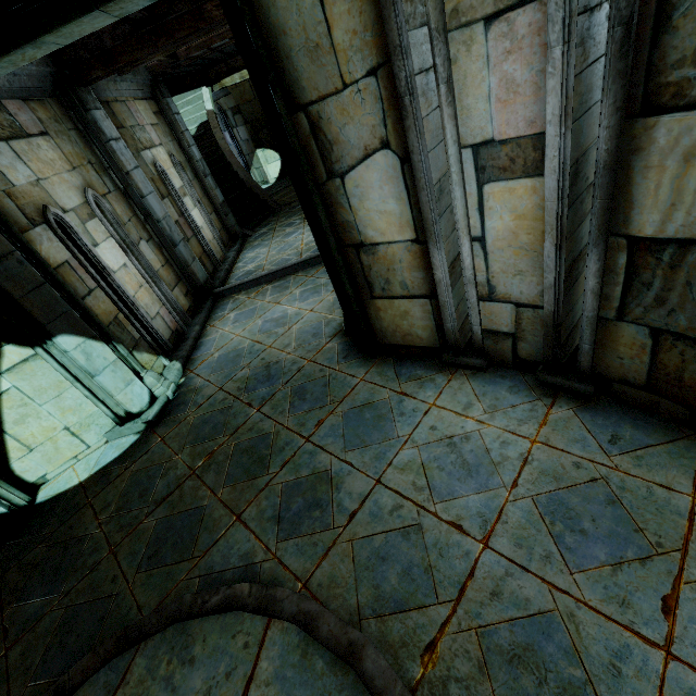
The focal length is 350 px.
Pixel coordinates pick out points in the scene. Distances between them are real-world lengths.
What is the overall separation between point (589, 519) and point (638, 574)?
0.35m

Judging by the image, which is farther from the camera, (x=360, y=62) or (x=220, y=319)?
(x=220, y=319)

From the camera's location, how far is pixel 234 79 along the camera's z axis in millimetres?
12594

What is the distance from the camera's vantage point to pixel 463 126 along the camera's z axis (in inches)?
91.1

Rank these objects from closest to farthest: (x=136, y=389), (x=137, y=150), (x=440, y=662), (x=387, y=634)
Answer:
(x=440, y=662) < (x=387, y=634) < (x=136, y=389) < (x=137, y=150)

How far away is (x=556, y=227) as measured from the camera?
91.8 inches

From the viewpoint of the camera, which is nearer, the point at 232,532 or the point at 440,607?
the point at 440,607

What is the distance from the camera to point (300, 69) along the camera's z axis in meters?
2.55

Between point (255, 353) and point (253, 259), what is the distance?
14.3 feet

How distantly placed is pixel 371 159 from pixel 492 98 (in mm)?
949

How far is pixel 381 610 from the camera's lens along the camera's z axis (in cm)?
228

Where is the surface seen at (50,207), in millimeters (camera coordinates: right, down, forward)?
(-3689, -1747, 4316)

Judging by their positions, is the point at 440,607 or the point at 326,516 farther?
the point at 326,516

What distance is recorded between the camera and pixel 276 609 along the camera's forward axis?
8.06 ft

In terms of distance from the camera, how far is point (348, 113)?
262 centimetres

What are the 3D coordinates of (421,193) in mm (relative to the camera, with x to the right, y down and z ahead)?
(575, -1214, 2727)

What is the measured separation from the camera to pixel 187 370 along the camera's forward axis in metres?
5.55

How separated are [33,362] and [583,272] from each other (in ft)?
18.7

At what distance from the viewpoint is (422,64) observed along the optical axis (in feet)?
7.68

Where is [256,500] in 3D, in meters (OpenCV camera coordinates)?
(-0.86, 1.42, 3.24)

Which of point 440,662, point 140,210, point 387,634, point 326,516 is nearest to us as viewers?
point 440,662

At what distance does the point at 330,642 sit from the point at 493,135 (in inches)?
134

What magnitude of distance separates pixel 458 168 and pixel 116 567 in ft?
14.5
